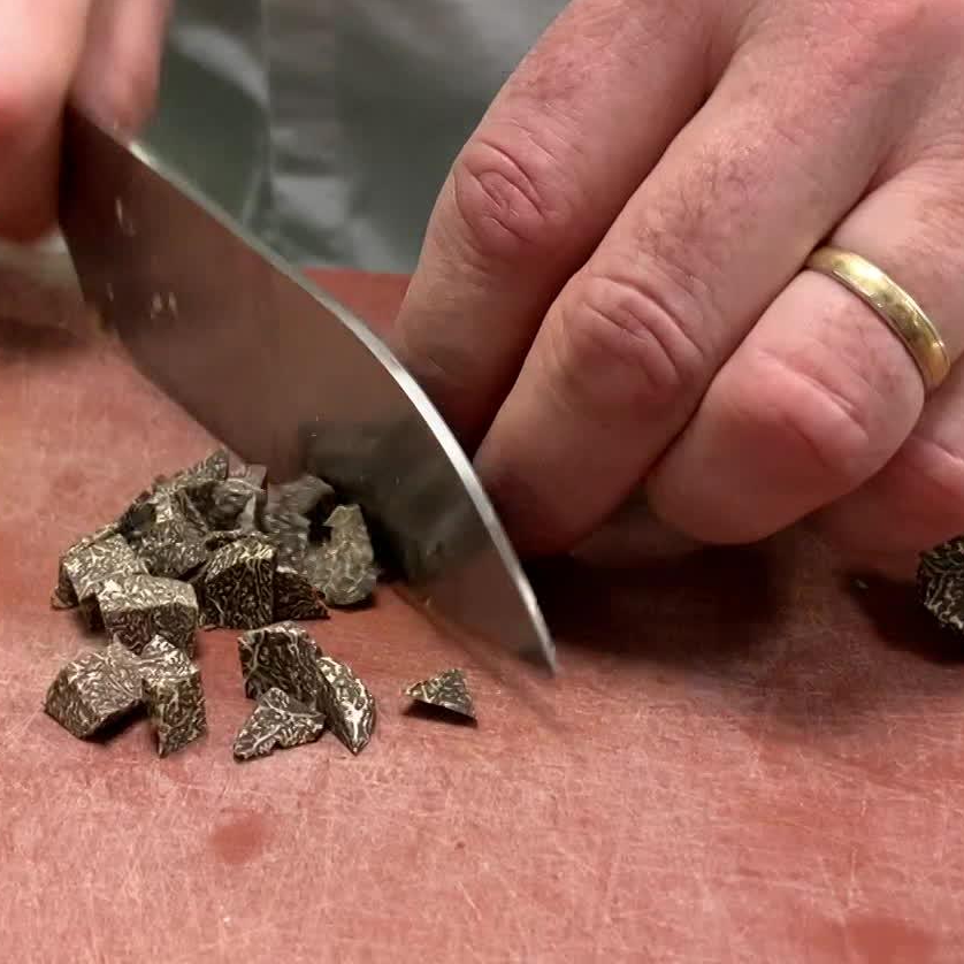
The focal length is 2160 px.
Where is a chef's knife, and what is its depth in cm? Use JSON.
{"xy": [287, 376], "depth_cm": 28.5}
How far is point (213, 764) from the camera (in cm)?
24.3
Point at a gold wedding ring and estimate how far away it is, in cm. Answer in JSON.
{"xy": [889, 308], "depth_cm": 23.6}
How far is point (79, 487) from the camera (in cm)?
29.7
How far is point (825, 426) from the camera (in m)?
0.23
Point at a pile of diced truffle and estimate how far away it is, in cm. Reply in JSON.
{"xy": [223, 584], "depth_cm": 26.5}
